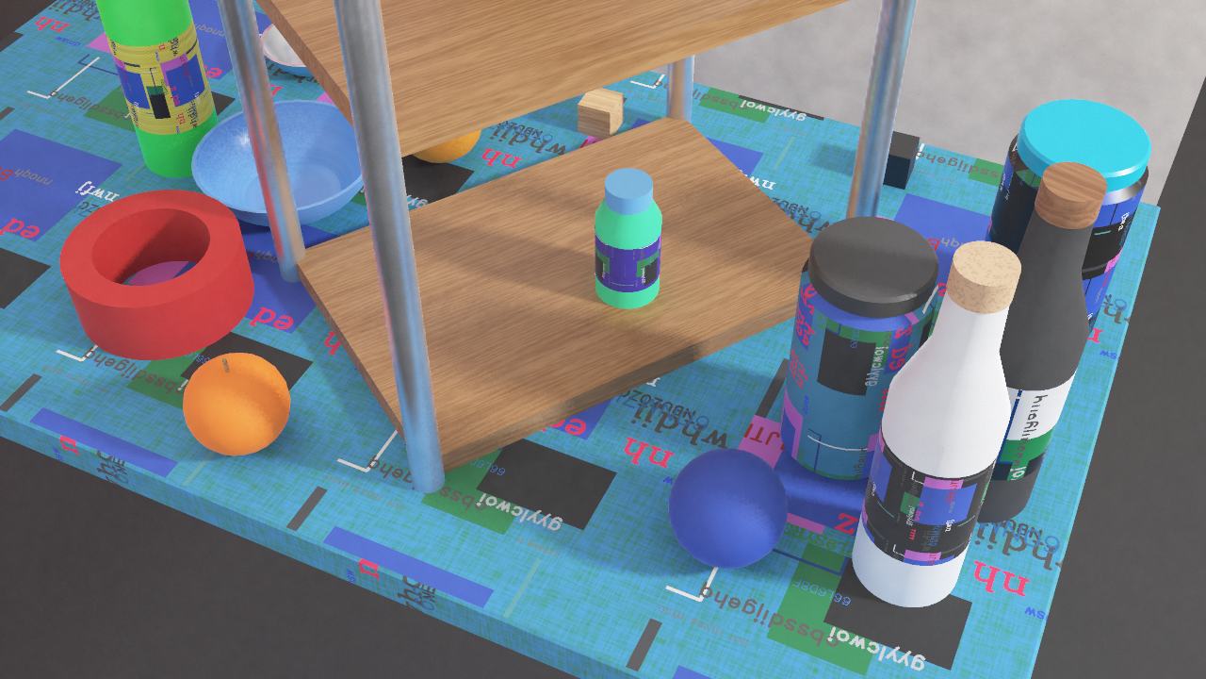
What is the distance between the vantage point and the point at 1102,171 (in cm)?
77.9

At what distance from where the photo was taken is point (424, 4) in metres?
0.707

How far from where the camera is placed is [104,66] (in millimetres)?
1114

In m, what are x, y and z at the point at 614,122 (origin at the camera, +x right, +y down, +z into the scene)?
(0.009, -0.167, 1.042)

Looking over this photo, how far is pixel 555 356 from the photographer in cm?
86.0

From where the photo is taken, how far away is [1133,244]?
96.0 cm

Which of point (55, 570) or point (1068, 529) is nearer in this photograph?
point (1068, 529)

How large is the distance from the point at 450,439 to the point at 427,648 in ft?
2.616

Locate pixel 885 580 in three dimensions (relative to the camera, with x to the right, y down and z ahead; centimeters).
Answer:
(15.5, 13.2, 74.1)

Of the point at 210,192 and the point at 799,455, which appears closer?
the point at 799,455

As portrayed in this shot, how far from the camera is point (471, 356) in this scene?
86.0 cm

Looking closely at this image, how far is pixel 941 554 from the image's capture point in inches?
28.16

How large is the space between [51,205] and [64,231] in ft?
0.112

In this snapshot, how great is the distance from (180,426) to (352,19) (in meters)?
0.365

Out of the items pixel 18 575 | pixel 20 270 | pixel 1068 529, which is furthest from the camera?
pixel 18 575

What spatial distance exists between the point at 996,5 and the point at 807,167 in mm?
329

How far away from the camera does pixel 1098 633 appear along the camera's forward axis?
1.559 metres

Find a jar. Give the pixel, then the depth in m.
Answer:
(854,339), 0.722 m
